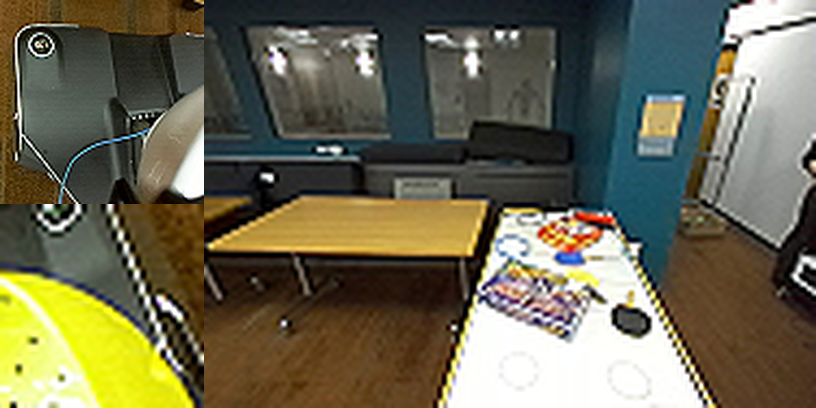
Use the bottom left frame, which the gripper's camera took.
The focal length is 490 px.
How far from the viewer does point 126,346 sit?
161mm

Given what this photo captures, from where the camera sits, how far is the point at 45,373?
206 mm

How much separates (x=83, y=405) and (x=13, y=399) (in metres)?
0.03

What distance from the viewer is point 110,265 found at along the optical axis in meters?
0.52

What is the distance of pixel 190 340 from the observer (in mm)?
584

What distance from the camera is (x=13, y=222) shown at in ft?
1.90

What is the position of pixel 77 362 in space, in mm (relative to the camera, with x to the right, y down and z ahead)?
(-7, 16, 137)

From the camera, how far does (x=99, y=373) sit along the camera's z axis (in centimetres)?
13.9

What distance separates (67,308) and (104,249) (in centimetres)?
37.2

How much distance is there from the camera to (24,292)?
16.3cm

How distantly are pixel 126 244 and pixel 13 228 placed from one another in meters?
0.14

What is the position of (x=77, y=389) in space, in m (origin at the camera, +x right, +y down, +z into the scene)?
(-0.010, 0.036, 0.207)

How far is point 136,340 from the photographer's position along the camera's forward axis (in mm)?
173

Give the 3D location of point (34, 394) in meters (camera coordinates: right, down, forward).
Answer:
(-0.029, 0.038, 0.207)

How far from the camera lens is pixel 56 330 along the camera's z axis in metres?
0.14
